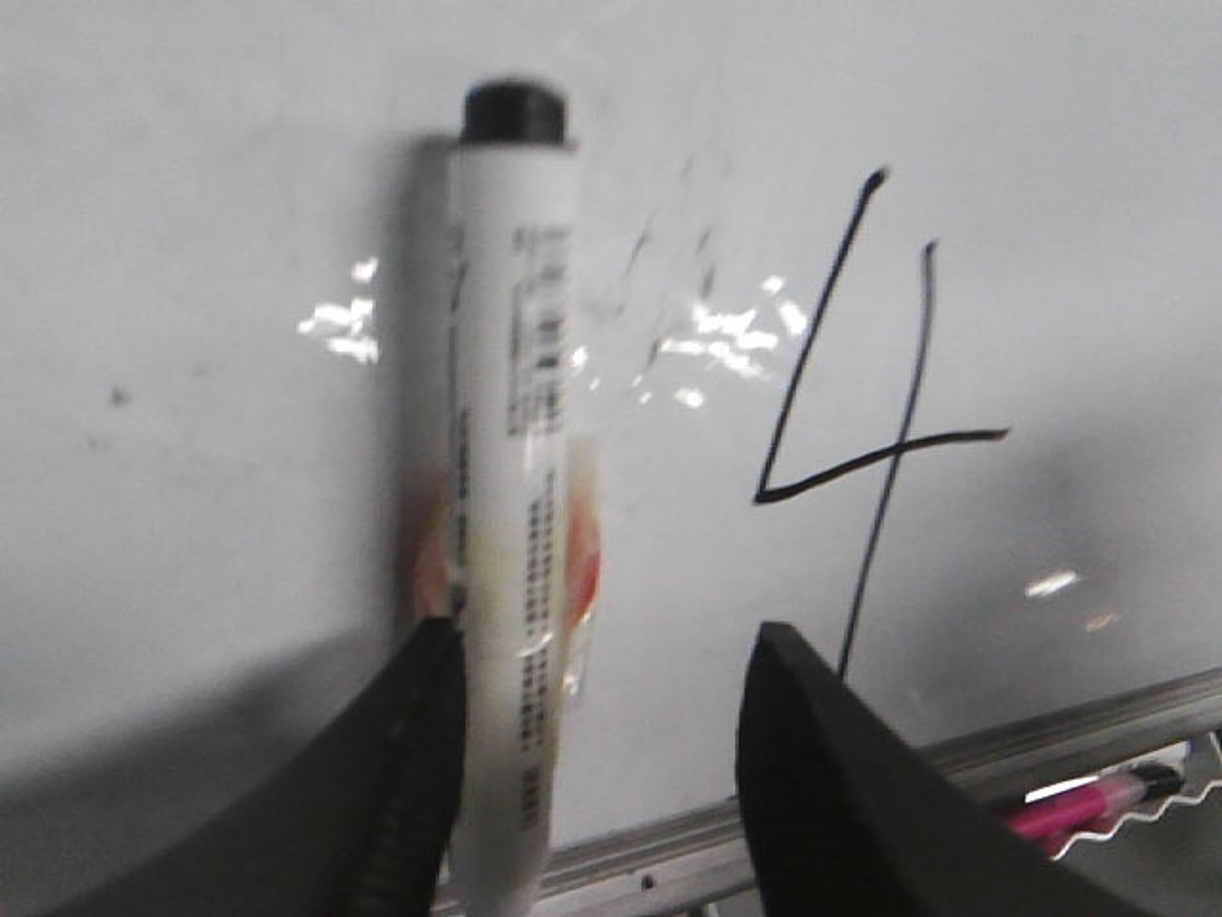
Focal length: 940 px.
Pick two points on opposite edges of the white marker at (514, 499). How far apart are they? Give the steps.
Real size ≈ 1.5 cm
Opposite edges: (453, 499), (564, 499)
Size in the image = 564 − 453 = 111 px
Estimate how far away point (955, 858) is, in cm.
6.9
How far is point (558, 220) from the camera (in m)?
0.118
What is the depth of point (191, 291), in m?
0.120
